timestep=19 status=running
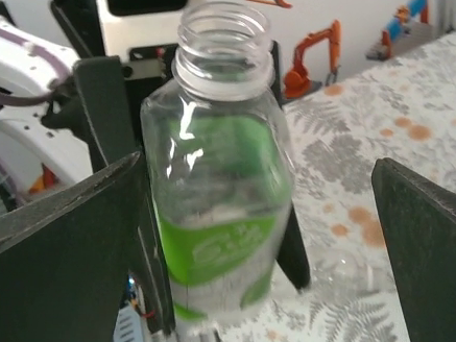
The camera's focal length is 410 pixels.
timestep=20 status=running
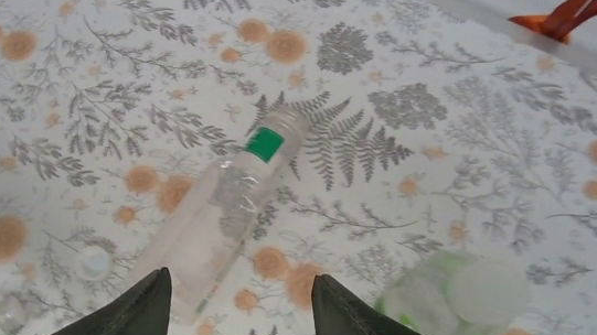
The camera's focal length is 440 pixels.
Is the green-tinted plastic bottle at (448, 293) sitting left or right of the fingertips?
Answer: Right.
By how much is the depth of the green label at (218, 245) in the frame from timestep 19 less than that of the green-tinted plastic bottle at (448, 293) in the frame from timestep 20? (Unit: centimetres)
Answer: 8.5 centimeters.
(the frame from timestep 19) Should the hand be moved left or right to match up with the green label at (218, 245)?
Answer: Left.
